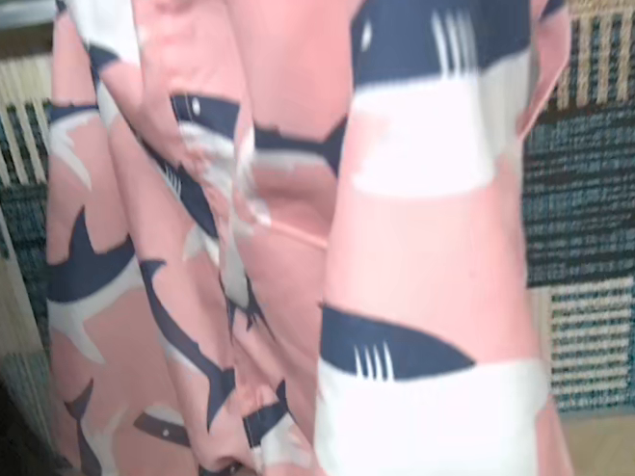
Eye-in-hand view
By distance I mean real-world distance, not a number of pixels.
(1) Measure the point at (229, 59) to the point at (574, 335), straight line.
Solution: 43.9 centimeters
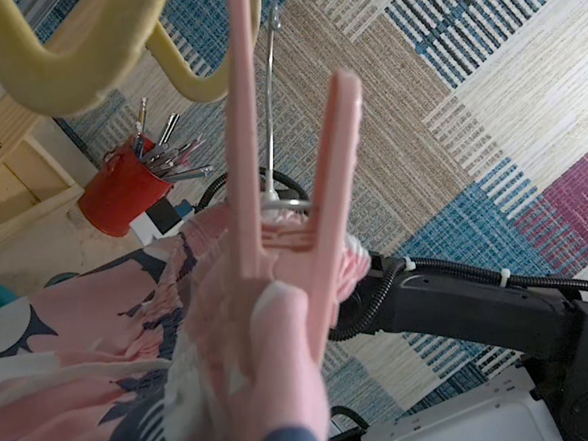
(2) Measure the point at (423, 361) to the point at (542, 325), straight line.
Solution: 35.8 centimeters
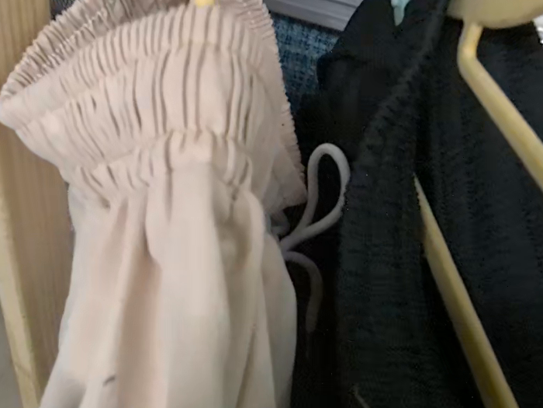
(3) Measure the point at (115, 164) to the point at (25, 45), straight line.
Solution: 10.6 centimeters
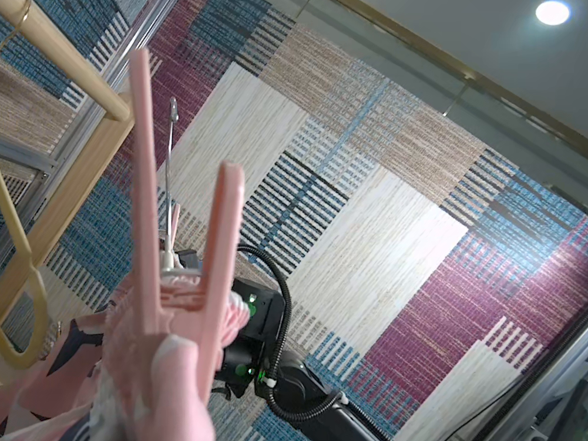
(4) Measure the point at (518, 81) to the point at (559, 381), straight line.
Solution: 162.4 centimeters
